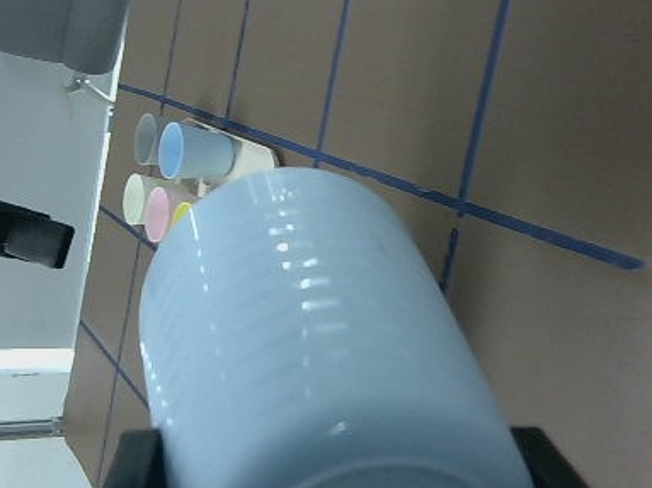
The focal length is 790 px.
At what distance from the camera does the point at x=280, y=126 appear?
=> Looks like 98.5 centimeters.
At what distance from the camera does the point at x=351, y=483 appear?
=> Looks like 11.8 centimeters.
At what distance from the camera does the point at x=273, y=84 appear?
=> Looks like 100.3 centimeters.
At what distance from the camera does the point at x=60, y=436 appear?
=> Looks like 164.4 centimeters.
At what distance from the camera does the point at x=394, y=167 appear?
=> Looks like 79.9 centimeters.
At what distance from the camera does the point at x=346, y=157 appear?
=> Looks like 86.7 centimeters.
